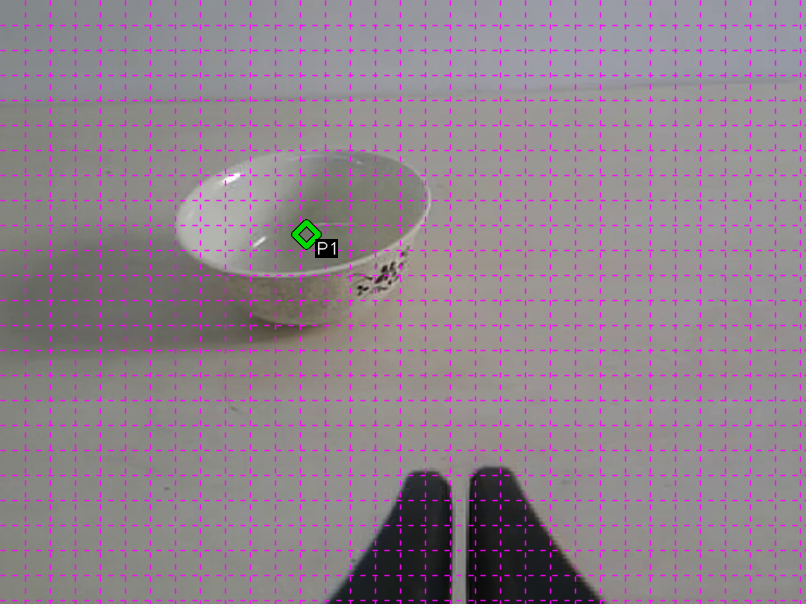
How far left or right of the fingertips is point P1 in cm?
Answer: 8.4 to the left
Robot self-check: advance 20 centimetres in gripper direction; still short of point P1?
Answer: yes
